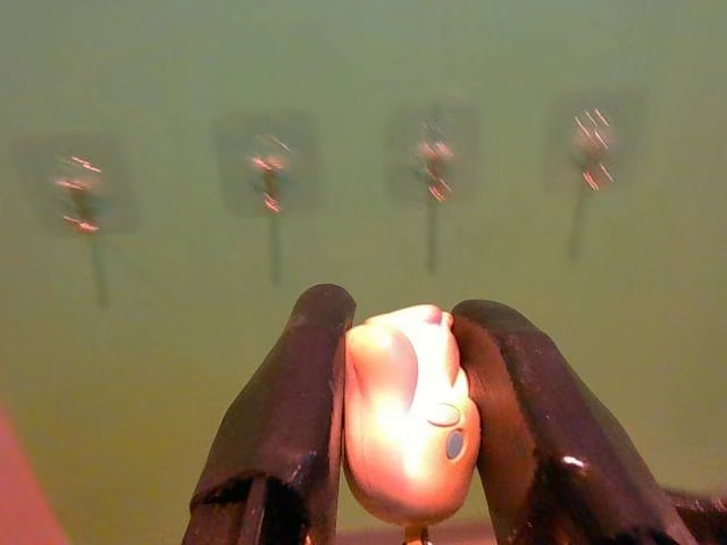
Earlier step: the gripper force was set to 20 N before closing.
Q: What is the direct line distance between point [361, 470] and the pale key fob @ [406, 414], in centimeters? Answer in JSON.
A: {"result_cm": 1.1}
Q: What distance is the pale key fob @ [406, 414] from the camera at, in centimeters? Answer in JSON.
A: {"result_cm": 7.3}
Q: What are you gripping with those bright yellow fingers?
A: My fingers are black, not yellow; they hold a pale, rounded object.
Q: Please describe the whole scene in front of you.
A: A pair of black gripper fingers pinches a shiny, pale pinkish object with a small grey oval on its side. Behind it is a plain greenish surface with a row of four blurry, glinting metallic things, each on a darker squarish patch with a thin dark line below. The background is out of focus.
Q: Is point [219, 32] nearer the camera than point [554, 367] is? Answer in JSON.
A: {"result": false}
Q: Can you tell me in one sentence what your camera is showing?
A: My two dark gripper fingers are holding a small, pale, rounded object above a greenish surface, with four blurry metallic items on squarish patches beyond it.
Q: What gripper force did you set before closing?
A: 20 N
